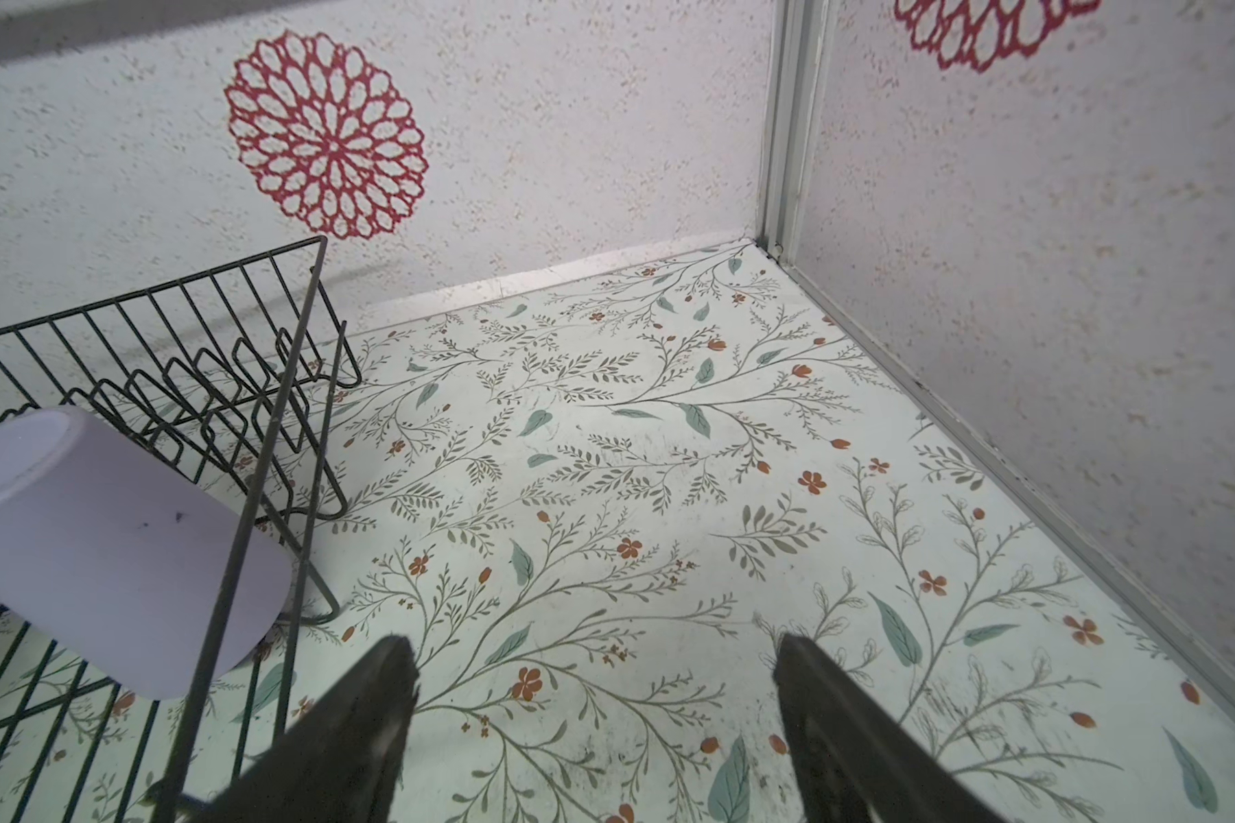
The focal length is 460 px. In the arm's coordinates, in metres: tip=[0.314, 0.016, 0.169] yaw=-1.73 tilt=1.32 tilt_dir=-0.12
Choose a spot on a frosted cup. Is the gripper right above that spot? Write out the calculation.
Frosted cup: pixel (82, 533)
Where the gripper would land: (658, 816)
Offset right in the picture ≈ -0.213 m
Offset up in the picture ≈ 0.070 m
Picture right, in the arm's axes = (cos(yaw), sin(yaw)) = (cos(-1.73), sin(-1.73)) = (-0.159, -0.987)
Picture up, in the arm's axes = (-sin(yaw), cos(yaw)) = (0.987, -0.159)
Move = offset right × picture right + offset up × picture up = -0.213 × (-0.159, -0.987) + 0.070 × (0.987, -0.159) = (0.103, 0.199) m
Target = tip + move = (0.314, 0.016) + (0.103, 0.199) = (0.417, 0.215) m
Distance to move = √(0.103² + 0.199²) = 0.224 m
Lined up (within 0.02 m)? 0.224 ≥ 0.02, so no
